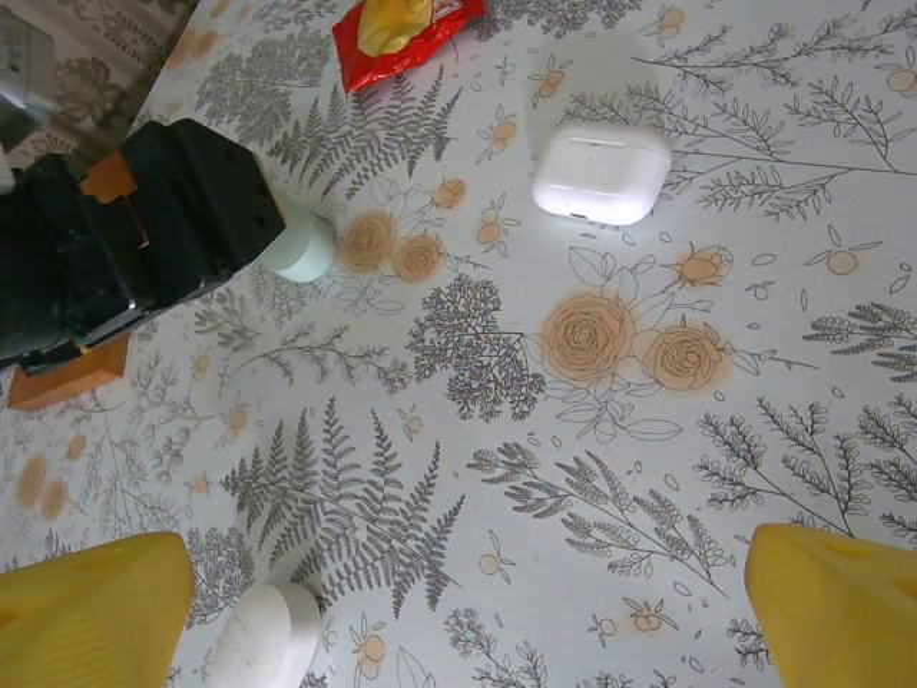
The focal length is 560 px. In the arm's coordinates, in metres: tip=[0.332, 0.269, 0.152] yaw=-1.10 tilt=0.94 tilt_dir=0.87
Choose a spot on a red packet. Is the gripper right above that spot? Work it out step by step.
Red packet: at (400, 35)
Going straight down, the gripper lands at: (644, 566)
Offset right in the image ~ -0.096 m
Offset up in the image ~ 0.307 m
Image right, in the arm's axes = (cos(yaw), sin(yaw)) = (cos(-1.10), sin(-1.10)) = (0.454, -0.891)
Image up, in the arm's axes = (-sin(yaw), cos(yaw)) = (0.891, 0.454)
Move = offset right * image right + offset up * image up = -0.096 * (0.454, -0.891) + 0.307 * (0.891, 0.454) = (0.230, 0.225) m
Goal = tip + move = (0.332, 0.269) + (0.230, 0.225) = (0.562, 0.494) m
Length of the move = sqrt(0.230**2 + 0.225**2) = 0.322 m
Lined up (within 0.02 m)? 0.322 >= 0.02, so no
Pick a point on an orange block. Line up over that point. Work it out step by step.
Orange block: at (65, 380)
Going straight down, the gripper lands at: (644, 566)
Offset right in the image ~ -0.393 m
Offset up in the image ~ 0.138 m
Image right, in the arm's axes = (cos(yaw), sin(yaw)) = (cos(-1.10), sin(-1.10)) = (0.454, -0.891)
Image up, in the arm's axes = (-sin(yaw), cos(yaw)) = (0.891, 0.454)
Move = offset right * image right + offset up * image up = -0.393 * (0.454, -0.891) + 0.138 * (0.891, 0.454) = (-0.055, 0.413) m
Goal = tip + move = (0.332, 0.269) + (-0.055, 0.413) = (0.277, 0.682) m
Length of the move = sqrt((-0.055)**2 + 0.413**2) = 0.417 m
Lined up already (within 0.02 m)? 0.417 >= 0.02, so no
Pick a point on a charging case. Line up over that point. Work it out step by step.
Charging case: at (602, 172)
Going straight down, the gripper lands at: (644, 566)
Offset right in the image ~ 0.011 m (measured in the arm's xy plane; from this camera angle, the point appears left of the landing spot)
Offset up in the image ~ 0.156 m
Image right, in the arm's axes = (cos(yaw), sin(yaw)) = (cos(-1.10), sin(-1.10)) = (0.454, -0.891)
Image up, in the arm's axes = (-sin(yaw), cos(yaw)) = (0.891, 0.454)
Move = offset right * image right + offset up * image up = 0.011 * (0.454, -0.891) + 0.156 * (0.891, 0.454) = (0.144, 0.061) m
Goal = tip + move = (0.332, 0.269) + (0.144, 0.061) = (0.476, 0.330) m
Length of the move = sqrt(0.144**2 + 0.061**2) = 0.156 m
Lined up already (within 0.02 m)? 0.156 >= 0.02, so no
